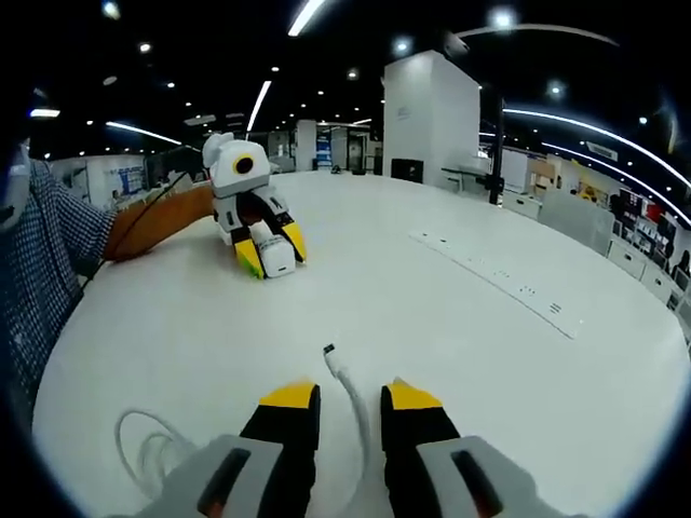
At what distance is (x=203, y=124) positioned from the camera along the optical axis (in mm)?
4285

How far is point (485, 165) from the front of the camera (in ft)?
6.40

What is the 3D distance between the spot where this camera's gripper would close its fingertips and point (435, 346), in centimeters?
6.2

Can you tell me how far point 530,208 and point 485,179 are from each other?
52.58 inches

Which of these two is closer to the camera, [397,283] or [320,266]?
[397,283]

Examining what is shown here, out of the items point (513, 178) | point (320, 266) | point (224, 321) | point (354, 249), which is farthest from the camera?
point (513, 178)

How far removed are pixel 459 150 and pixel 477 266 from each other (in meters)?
2.95

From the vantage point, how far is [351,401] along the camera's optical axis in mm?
120

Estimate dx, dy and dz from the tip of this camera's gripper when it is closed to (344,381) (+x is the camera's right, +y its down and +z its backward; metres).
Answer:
(-0.014, 0.013, -0.005)

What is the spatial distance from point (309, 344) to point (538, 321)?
0.744 ft

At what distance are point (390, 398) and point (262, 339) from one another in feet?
0.36

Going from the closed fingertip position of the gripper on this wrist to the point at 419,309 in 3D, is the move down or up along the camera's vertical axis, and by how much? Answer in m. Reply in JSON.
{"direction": "up", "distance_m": 0.022}

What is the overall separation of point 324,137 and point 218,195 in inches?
250.82

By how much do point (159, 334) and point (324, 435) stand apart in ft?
0.56

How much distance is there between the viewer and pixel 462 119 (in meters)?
2.20

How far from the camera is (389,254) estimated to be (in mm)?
302

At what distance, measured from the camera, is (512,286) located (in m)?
0.23

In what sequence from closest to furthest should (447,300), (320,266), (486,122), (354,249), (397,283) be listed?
(447,300)
(397,283)
(320,266)
(354,249)
(486,122)

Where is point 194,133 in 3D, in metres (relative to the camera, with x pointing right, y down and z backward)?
(-4.364, -3.971, -4.445)

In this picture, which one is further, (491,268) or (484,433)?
(491,268)

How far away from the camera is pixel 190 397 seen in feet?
0.35

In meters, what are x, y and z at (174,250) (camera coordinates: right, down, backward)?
(-0.306, -0.039, -0.314)

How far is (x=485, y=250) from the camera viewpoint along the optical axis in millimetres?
329

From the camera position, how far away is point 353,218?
453 millimetres

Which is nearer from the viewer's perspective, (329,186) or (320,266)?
(320,266)

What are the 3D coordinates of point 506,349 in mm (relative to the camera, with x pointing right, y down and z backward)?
(130, 63, -148)

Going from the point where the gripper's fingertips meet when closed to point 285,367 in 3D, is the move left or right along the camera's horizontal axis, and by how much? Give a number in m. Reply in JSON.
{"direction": "left", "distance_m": 0.054}
